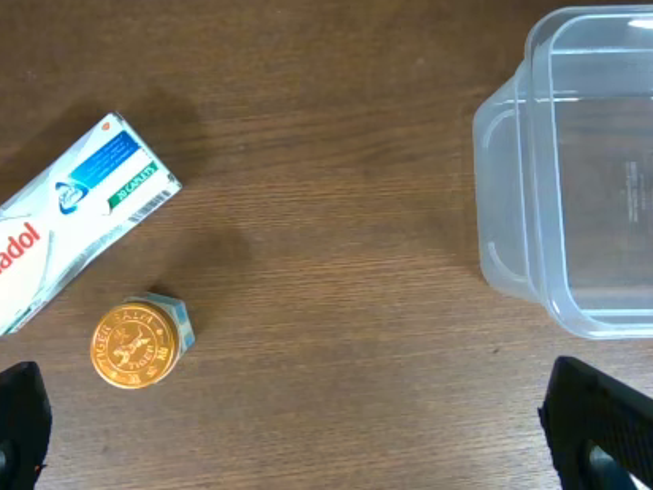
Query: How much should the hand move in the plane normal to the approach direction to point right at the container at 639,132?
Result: It's 20.2 centimetres right and 2.3 centimetres down.
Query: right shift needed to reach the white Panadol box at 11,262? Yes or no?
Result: no
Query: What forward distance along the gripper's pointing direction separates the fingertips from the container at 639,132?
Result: The container at 639,132: 22.3 centimetres.
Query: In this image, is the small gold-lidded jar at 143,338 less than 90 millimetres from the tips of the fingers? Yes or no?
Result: no
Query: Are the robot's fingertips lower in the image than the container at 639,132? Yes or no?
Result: Yes.
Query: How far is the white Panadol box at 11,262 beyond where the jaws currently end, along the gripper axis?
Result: Around 14.5 centimetres forward.
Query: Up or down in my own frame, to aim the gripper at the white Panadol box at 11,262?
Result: Move down.
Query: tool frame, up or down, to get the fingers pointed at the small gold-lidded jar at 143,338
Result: The gripper should go down.
